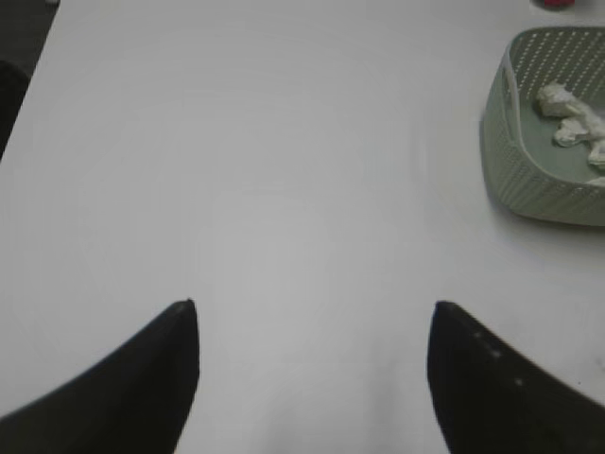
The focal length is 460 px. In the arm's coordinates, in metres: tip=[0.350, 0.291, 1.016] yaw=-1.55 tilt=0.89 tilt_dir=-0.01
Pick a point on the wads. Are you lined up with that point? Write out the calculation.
Wads: at (569, 133)
Going straight down, the gripper lands at: (294, 432)
Offset right in the image ≈ 0.255 m
Offset up in the image ≈ 0.259 m
Image right, in the arm's axes = (cos(yaw), sin(yaw)) = (cos(-1.55), sin(-1.55)) = (0.021, -1.000)
Image up, in the arm's axes = (-sin(yaw), cos(yaw)) = (1.000, 0.021)
Move = offset right × image right + offset up × image up = 0.255 × (0.021, -1.000) + 0.259 × (1.000, 0.021) = (0.264, -0.250) m
Target = tip + move = (0.350, 0.291) + (0.264, -0.250) = (0.614, 0.041) m
Distance to move = √(0.264² + (-0.250)²) = 0.364 m
Lined up (within 0.02 m)? 0.364 ≥ 0.02, so no
